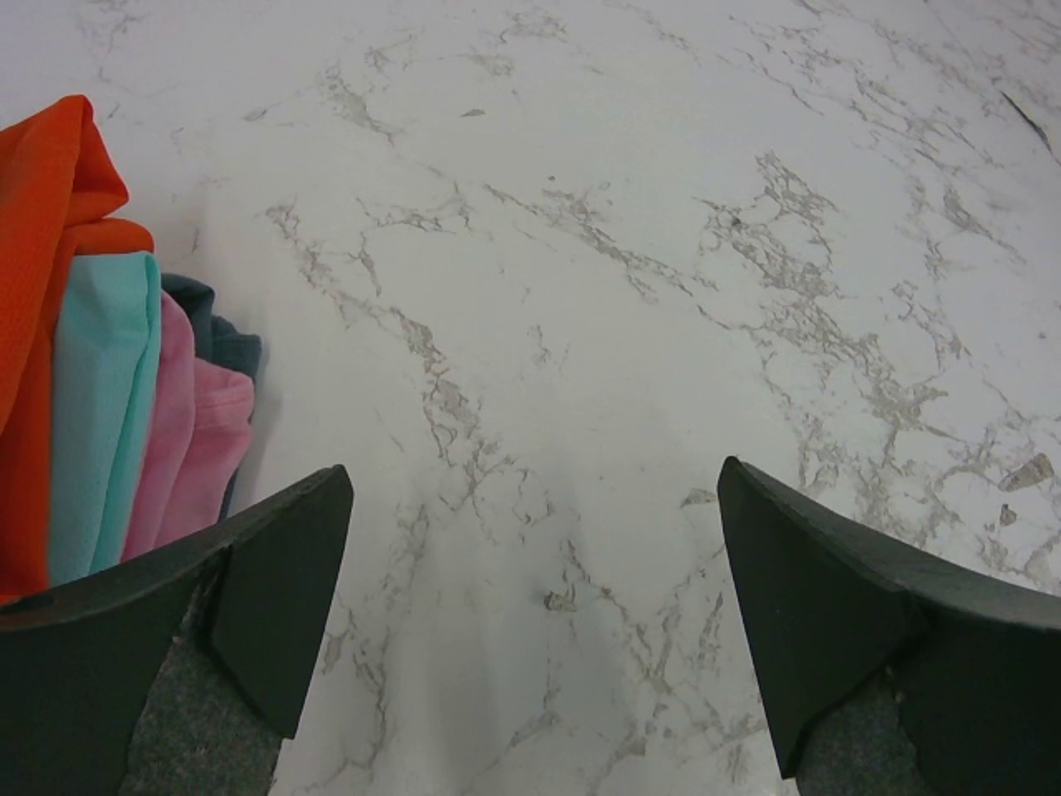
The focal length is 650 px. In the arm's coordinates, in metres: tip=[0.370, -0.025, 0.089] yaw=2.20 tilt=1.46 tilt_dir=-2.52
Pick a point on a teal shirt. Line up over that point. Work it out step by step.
Teal shirt: at (108, 332)
Going straight down, the gripper lands at: (533, 584)
Gap right in the picture ≈ -0.116 m
Gap up in the picture ≈ 0.048 m
Picture right, in the arm's axes = (cos(yaw), sin(yaw)) = (cos(2.20), sin(2.20)) = (-0.589, 0.808)
Picture up, in the arm's axes = (-sin(yaw), cos(yaw)) = (-0.808, -0.589)
Move = gap right × picture right + gap up × picture up = -0.116 × (-0.589, 0.808) + 0.048 × (-0.808, -0.589) = (0.030, -0.122) m
New position = tip + move = (0.370, -0.025) + (0.030, -0.122) = (0.400, -0.147) m
Length of the move = √(0.030² + (-0.122)²) = 0.126 m
Lined up before moving (within 0.02 m)? 0.126 ≥ 0.02, so no
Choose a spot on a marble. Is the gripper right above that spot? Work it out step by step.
Marble: at (557, 256)
Going straight down, the gripper lands at: (533, 584)
Gap right in the picture ≈ 0.011 m
Gap up in the picture ≈ 0.143 m
Picture right, in the arm's axes = (cos(yaw), sin(yaw)) = (cos(2.20), sin(2.20)) = (-0.589, 0.808)
Picture up, in the arm's axes = (-sin(yaw), cos(yaw)) = (-0.808, -0.589)
Move = gap right × picture right + gap up × picture up = 0.011 × (-0.589, 0.808) + 0.143 × (-0.808, -0.589) = (-0.122, -0.075) m
New position = tip + move = (0.370, -0.025) + (-0.122, -0.075) = (0.248, -0.100) m
Length of the move = √((-0.122)² + (-0.075)²) = 0.143 m
Lined up (within 0.02 m)? 0.143 ≥ 0.02, so no
